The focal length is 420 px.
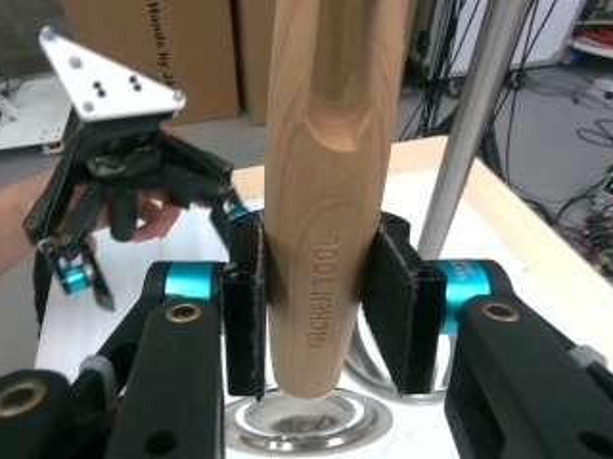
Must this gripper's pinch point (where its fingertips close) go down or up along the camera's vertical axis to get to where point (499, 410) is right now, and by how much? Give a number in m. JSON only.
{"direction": "down", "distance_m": 0.018}

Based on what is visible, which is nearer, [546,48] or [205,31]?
[205,31]

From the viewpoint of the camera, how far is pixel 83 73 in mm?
234

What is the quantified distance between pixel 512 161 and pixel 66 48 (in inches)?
72.62

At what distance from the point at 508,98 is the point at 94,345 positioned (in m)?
2.290

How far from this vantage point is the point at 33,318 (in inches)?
46.16

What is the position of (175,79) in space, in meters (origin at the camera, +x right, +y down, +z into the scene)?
(-0.565, -0.645, 1.741)

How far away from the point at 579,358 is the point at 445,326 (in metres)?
0.021

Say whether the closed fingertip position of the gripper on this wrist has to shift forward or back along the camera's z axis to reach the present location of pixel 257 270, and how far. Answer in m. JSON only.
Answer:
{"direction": "back", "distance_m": 0.033}

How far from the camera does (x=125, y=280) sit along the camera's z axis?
1.444ft

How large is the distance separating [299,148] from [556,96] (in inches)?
99.36

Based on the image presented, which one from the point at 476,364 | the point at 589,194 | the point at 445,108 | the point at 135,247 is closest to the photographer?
the point at 476,364

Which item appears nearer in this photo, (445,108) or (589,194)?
(589,194)

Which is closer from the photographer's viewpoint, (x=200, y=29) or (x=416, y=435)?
(x=416, y=435)

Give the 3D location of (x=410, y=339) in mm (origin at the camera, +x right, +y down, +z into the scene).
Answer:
(19, 21, 80)

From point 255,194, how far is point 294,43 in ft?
1.665

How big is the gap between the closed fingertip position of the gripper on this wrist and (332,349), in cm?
3.1

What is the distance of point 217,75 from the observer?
1.795m

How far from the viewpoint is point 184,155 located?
0.958ft

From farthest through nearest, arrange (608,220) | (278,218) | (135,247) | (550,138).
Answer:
1. (550,138)
2. (608,220)
3. (135,247)
4. (278,218)

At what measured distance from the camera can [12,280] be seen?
1.263 m

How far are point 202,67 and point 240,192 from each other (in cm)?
138.6

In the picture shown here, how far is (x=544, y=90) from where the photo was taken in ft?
7.285

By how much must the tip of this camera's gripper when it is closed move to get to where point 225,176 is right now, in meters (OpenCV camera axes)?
(-0.058, -0.044, 0.185)

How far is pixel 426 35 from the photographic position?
1.991 m

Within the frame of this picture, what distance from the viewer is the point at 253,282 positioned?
0.077 meters

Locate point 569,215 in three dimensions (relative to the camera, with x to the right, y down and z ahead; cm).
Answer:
(92.4, -5.1, 154.4)
